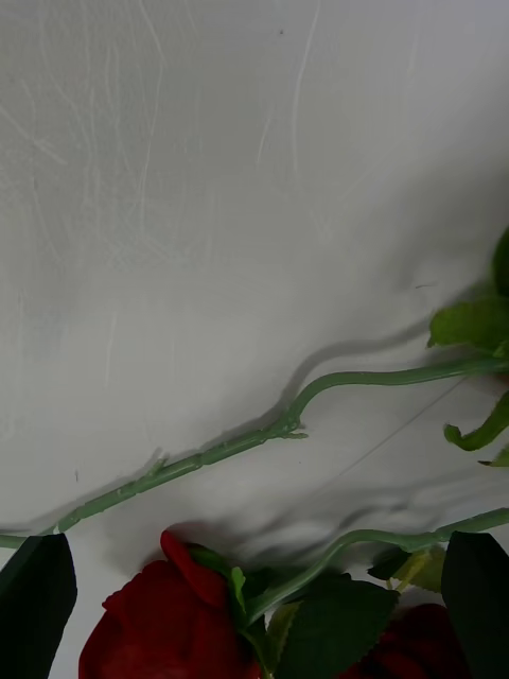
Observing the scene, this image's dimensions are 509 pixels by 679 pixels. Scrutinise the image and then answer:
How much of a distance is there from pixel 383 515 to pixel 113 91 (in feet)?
0.607

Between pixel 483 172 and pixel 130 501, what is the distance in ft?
0.586

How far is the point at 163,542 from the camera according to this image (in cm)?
19.0

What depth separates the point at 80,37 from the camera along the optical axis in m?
0.101

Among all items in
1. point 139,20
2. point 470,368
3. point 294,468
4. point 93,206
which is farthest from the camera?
point 294,468

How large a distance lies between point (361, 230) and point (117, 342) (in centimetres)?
8.7

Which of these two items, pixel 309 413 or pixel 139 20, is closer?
pixel 139 20

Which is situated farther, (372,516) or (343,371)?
(372,516)

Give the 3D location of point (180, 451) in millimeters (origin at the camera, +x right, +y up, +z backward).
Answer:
(-27, -44, -167)

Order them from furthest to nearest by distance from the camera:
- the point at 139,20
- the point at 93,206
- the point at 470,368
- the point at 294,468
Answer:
the point at 294,468 > the point at 470,368 > the point at 93,206 > the point at 139,20

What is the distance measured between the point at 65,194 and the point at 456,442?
15.8 centimetres

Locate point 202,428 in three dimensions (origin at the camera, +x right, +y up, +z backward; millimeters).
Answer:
(-18, -34, -160)

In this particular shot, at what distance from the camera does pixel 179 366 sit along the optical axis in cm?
14.7

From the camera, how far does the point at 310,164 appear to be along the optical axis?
0.372ft

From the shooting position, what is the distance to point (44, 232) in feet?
0.410

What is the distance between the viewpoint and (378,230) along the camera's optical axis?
12.2 centimetres

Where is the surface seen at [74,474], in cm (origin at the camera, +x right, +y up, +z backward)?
(-7.4, -5.7, -17.6)

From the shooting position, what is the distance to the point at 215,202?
119mm

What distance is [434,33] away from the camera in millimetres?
98

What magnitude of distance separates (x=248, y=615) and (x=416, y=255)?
0.518 ft

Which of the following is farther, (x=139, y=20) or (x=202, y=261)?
(x=202, y=261)

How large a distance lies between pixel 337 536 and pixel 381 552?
2.3cm

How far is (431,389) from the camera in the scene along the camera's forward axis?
0.148 metres
